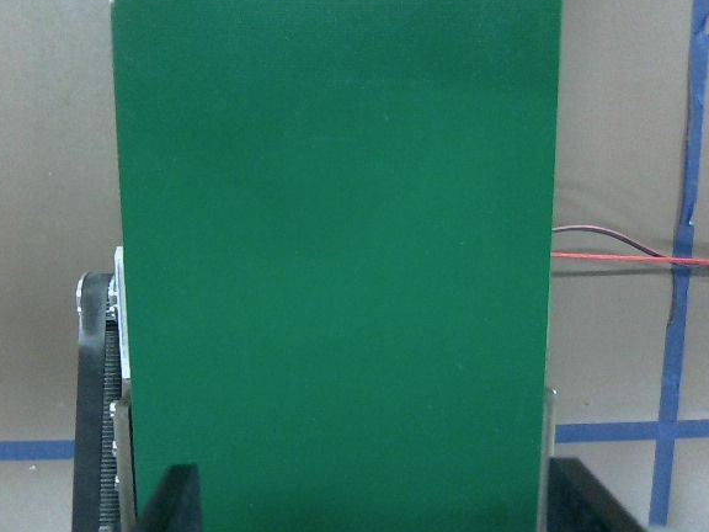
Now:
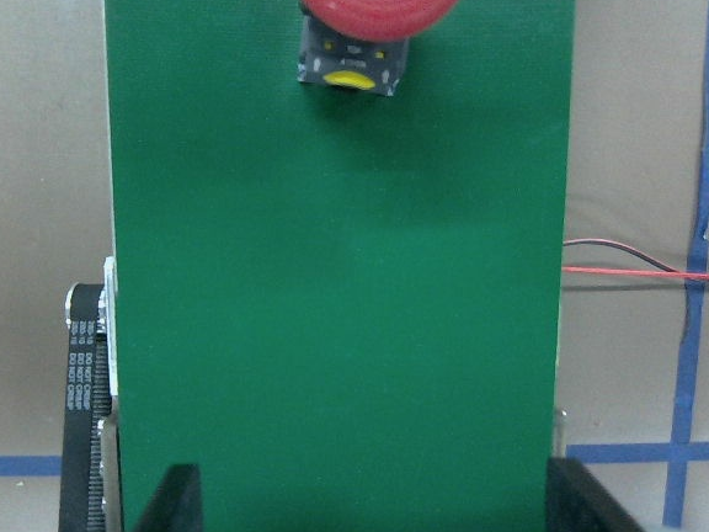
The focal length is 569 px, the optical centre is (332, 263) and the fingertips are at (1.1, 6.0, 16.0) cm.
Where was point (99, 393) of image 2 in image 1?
[109, 376]
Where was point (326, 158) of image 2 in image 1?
[325, 153]
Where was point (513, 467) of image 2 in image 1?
[507, 455]
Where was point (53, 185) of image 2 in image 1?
[61, 178]
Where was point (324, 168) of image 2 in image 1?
[323, 161]
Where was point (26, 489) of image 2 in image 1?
[39, 472]
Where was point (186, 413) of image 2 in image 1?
[194, 399]
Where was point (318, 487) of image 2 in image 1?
[317, 477]
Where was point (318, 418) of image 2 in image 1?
[318, 408]
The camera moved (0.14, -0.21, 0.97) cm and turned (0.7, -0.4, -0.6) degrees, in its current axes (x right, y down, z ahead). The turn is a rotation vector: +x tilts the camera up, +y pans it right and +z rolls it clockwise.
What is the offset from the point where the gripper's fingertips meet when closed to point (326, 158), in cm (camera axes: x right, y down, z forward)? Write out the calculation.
Match in image 1: (325, 153)
Lens distortion: small
With the camera's turn undone = (325, 153) rotated by (-0.7, 0.4, 0.6) degrees = (330, 160)
Parallax in x = 330 - 326 = 4 px, too small to triangulate
Estimated depth: about 18.2 cm
Right of the camera = (x - centre x) * depth / focal length = (326 - 332) * 18.2 / 569 = -0.2 cm
Down from the camera = (y - centre y) * depth / focal length = (158 - 263) * 18.2 / 569 = -3.4 cm
From the fingertips = (right, down, depth) - fingertips = (-0.2, -3.4, 18.2) - (1.1, 6.0, 16.0) = (-1.3, -9.4, 2.2) cm
Between the fingers? no
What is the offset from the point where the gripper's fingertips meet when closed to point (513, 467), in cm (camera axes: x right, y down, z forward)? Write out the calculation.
Match in image 1: (507, 455)
Lens distortion: small
With the camera's turn undone = (507, 455) rotated by (-0.7, 0.4, 0.6) degrees = (510, 465)
Parallax in x = 510 - 513 = -3 px, too small to triangulate
Estimated depth: about 19.7 cm
Right of the camera = (x - centre x) * depth / focal length = (513 - 332) * 19.7 / 569 = 6.3 cm
Down from the camera = (y - centre y) * depth / focal length = (467 - 263) * 19.7 / 569 = 7.1 cm
From the fingertips = (right, down, depth) - fingertips = (6.3, 7.1, 19.7) - (1.1, 6.0, 16.0) = (5.2, 1.1, 3.7) cm
Between the fingers? no
